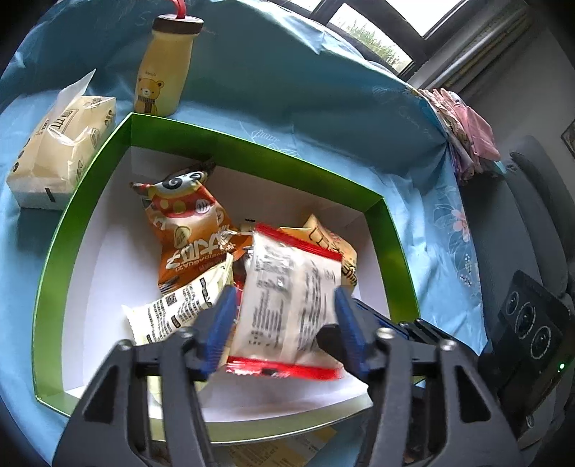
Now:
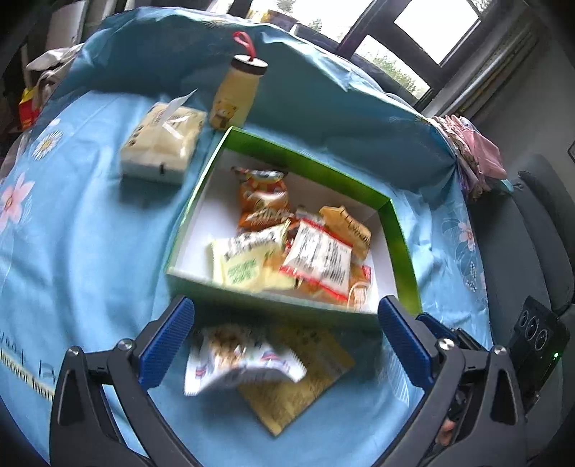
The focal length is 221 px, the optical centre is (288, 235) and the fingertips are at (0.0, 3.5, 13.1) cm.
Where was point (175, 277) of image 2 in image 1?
[55, 409]
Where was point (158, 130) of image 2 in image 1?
[39, 143]
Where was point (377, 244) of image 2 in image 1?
[363, 259]
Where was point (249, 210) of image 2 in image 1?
[170, 246]
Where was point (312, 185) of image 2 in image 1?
[264, 184]
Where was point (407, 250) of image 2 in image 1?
[406, 264]
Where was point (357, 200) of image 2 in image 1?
[333, 201]
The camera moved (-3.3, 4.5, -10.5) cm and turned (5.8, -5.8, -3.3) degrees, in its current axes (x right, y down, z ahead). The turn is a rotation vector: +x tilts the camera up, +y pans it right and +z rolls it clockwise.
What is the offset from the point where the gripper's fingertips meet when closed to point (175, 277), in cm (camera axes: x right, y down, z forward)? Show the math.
In image 1: (55, 409)
Lens distortion: too large to triangulate
Estimated depth: about 13.4 cm
Right of the camera: about -7.7 cm
Down from the camera: about 2.8 cm
From the fingertips = (right, down, depth) - fingertips = (-7.7, 2.8, 13.4) - (0.0, 3.5, 13.1) = (-7.7, -0.7, 0.3) cm
If I closed now, would that point be between the fingertips? no
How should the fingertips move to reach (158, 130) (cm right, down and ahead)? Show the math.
In image 1: (39, 143)
Lens distortion: too large to triangulate
Estimated depth: about 20.6 cm
Right of the camera: about -15.4 cm
Down from the camera: about -12.3 cm
From the fingertips = (right, down, depth) - fingertips = (-15.4, -12.3, 20.6) - (0.0, 3.5, 13.1) = (-15.4, -15.8, 7.5) cm
If I closed now, would that point be between the fingertips? no
